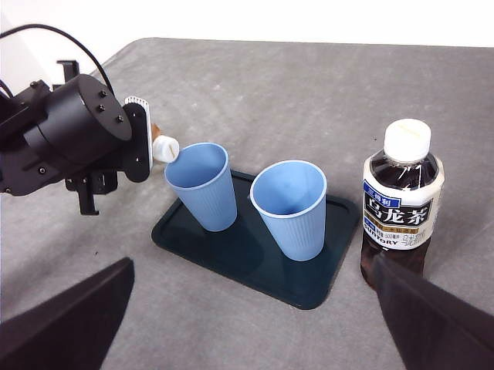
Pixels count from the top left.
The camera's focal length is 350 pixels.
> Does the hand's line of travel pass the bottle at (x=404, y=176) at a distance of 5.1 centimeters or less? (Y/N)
N
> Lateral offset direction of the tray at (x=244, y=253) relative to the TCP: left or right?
left
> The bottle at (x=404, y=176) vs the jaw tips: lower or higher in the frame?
higher
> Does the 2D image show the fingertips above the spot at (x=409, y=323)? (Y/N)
Y
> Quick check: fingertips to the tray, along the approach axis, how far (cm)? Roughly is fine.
approx. 28 centimeters
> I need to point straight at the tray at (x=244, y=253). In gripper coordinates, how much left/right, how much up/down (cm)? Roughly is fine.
left 1 centimeter, down 18 centimeters
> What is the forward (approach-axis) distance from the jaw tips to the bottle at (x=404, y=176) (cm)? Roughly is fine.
approx. 14 centimeters
